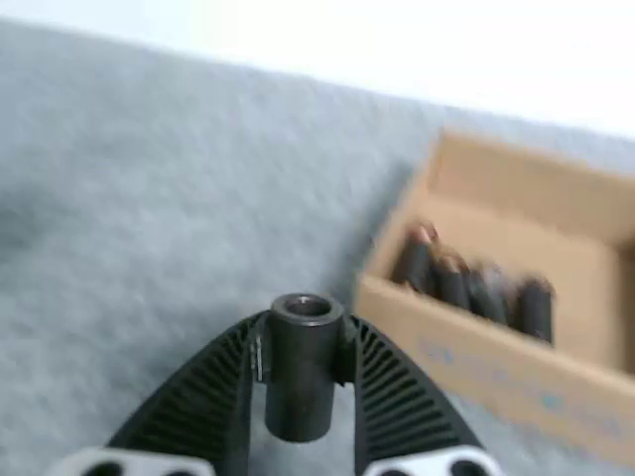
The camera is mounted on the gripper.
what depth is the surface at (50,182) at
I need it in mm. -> Roughly 314 mm.
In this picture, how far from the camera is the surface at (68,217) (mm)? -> Roughly 289 mm.
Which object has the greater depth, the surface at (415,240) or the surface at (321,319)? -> The surface at (415,240).
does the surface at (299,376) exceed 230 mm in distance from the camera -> No
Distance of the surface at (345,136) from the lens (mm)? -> Roughly 377 mm from the viewpoint.
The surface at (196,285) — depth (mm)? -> Somewhere near 254 mm.
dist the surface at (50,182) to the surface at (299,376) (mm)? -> Estimated: 282 mm.
